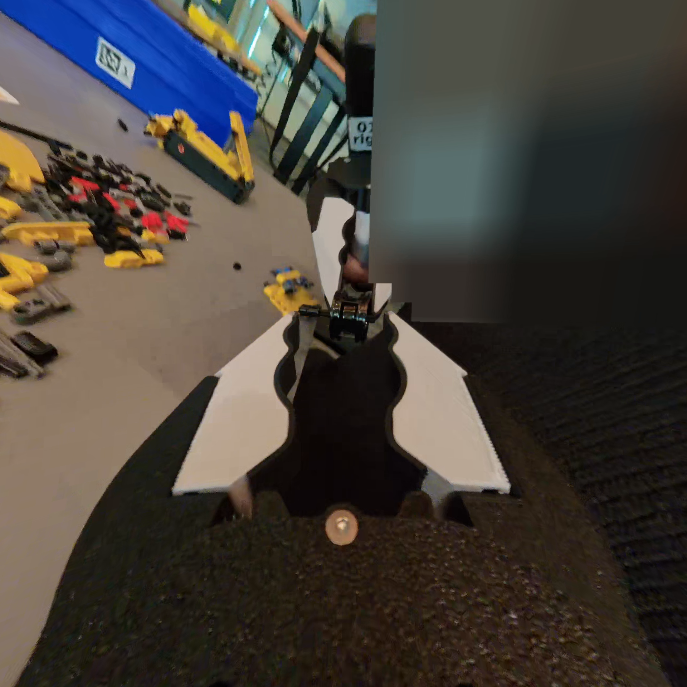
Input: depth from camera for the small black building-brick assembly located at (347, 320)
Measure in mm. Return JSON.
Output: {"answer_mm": 161}
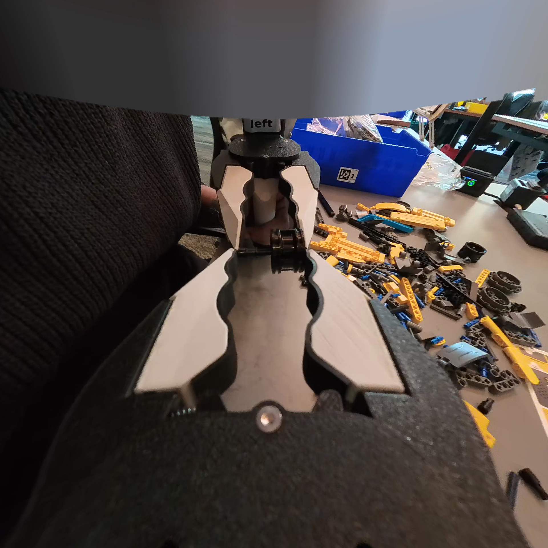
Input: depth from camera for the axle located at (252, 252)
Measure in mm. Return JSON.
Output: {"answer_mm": 151}
